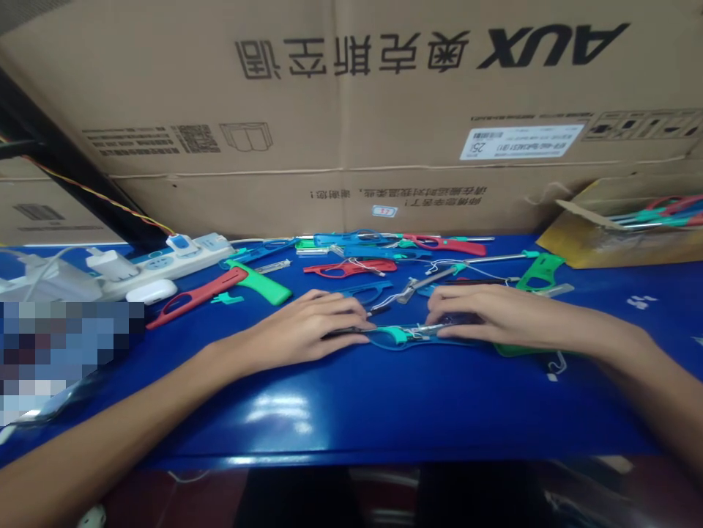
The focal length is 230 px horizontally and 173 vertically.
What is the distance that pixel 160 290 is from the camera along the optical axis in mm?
348

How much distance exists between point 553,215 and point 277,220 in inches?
20.11

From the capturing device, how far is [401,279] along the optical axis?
1.207 ft

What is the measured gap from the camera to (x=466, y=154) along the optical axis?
1.093ft

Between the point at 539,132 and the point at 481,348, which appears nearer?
the point at 481,348

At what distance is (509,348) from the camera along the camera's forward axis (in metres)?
0.273

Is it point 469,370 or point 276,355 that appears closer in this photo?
point 276,355

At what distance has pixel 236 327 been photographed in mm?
312

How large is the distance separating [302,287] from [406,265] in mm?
178

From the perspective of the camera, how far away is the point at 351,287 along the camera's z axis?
0.353 meters

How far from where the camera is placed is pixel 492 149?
32.9 cm

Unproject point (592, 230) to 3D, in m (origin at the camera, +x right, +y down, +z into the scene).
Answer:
(0.365, -0.066, 0.364)

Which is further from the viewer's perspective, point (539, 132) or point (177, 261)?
point (177, 261)

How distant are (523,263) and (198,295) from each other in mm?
517

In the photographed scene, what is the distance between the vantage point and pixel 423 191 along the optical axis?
38.6cm

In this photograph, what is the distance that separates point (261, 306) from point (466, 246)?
1.221ft

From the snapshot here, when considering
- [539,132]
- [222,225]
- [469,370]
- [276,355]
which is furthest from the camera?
[222,225]

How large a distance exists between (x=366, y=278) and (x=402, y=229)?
0.545 ft

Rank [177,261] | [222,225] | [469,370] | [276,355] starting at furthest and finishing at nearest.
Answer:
[222,225]
[177,261]
[469,370]
[276,355]

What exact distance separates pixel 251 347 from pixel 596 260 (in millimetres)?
513

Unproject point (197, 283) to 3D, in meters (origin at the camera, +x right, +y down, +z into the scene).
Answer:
(-0.254, 0.043, 0.381)

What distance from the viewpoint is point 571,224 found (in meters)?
0.386

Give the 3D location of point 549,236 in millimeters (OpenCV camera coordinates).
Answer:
(353, -64, 427)
